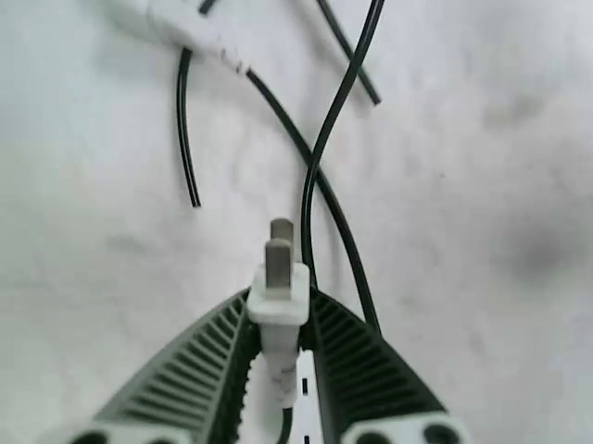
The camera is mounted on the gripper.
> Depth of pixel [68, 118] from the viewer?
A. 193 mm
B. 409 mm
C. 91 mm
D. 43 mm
A. 193 mm
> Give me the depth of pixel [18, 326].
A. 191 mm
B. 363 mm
A. 191 mm
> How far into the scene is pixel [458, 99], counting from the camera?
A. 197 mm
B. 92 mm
A. 197 mm
